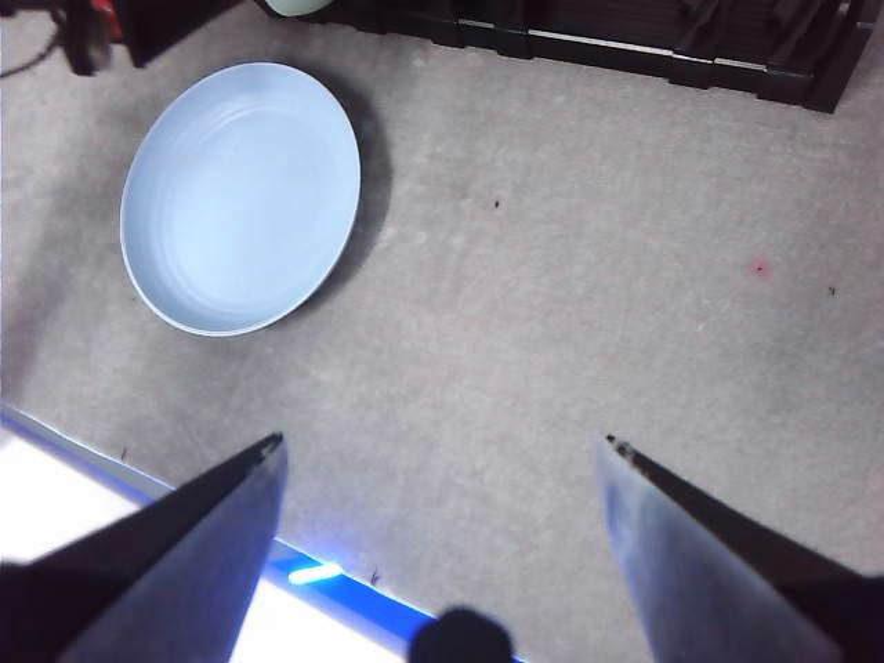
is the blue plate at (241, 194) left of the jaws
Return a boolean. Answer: True
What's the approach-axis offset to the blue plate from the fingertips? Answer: 356 mm
